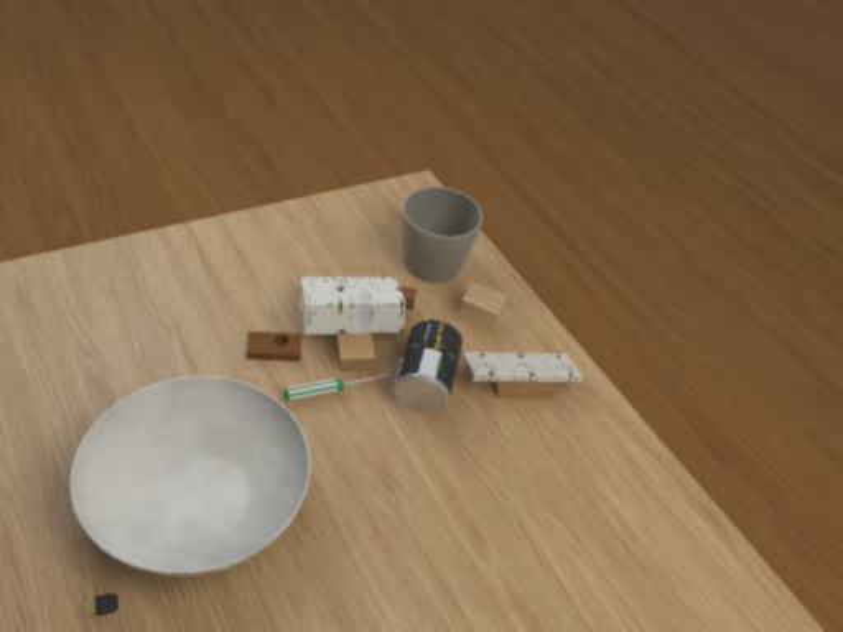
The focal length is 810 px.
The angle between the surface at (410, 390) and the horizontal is 90°.
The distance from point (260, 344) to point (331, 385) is 118 mm.
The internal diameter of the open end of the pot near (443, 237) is 115 mm.
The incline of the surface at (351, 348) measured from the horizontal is 0°.
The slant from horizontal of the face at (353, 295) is 18°.
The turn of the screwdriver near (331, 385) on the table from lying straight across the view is 20°.
